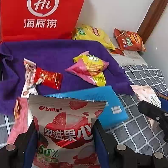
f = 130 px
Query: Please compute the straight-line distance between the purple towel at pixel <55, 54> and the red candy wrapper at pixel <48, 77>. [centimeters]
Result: roughly 12.6 centimetres
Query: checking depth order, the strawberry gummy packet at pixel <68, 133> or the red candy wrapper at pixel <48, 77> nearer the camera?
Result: the strawberry gummy packet
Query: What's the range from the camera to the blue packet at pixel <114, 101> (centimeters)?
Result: roughly 25.6 centimetres
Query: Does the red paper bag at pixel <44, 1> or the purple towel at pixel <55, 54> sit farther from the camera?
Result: the purple towel
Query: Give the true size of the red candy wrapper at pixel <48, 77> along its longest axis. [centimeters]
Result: roughly 6.6 centimetres
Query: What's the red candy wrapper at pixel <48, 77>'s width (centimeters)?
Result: roughly 3.5 centimetres
